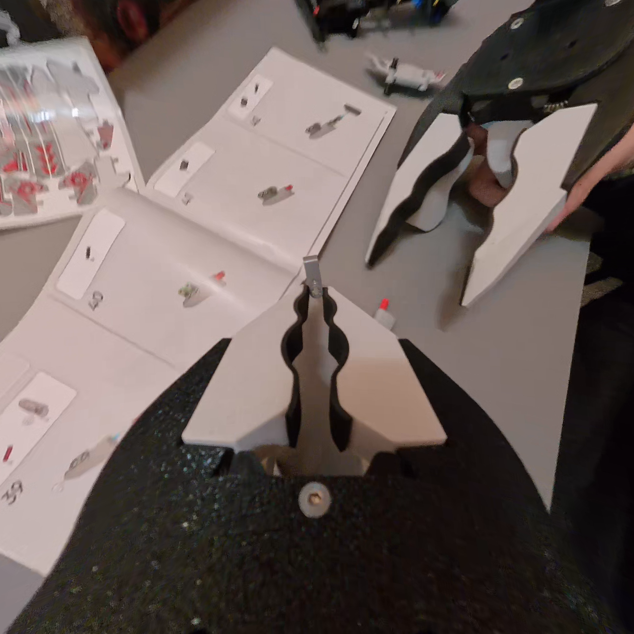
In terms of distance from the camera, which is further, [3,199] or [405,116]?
[405,116]

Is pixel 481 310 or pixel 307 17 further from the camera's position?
pixel 307 17

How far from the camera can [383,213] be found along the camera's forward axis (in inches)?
6.91

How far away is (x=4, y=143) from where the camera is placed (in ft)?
0.59

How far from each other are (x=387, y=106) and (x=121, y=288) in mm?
269

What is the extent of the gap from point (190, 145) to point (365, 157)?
139 millimetres

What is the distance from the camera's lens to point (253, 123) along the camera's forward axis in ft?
0.71

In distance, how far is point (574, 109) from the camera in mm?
122

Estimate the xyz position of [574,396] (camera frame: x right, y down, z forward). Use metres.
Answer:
(0.204, 0.063, 0.212)

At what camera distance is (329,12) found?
24.3 centimetres

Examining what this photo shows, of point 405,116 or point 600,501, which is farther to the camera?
point 405,116

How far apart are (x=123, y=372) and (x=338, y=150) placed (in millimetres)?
226

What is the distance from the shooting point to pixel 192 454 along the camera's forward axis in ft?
0.20

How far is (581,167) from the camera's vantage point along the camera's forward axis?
116 millimetres

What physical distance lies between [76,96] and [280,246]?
0.18 m

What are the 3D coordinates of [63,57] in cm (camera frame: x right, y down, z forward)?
(-17.0, -17.4, 17.8)

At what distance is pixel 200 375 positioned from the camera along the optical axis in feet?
0.27

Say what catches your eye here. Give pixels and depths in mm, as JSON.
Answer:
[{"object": "thin grey beam", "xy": [312, 271], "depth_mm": 146}, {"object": "open instruction booklet", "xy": [192, 247], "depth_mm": 160}]
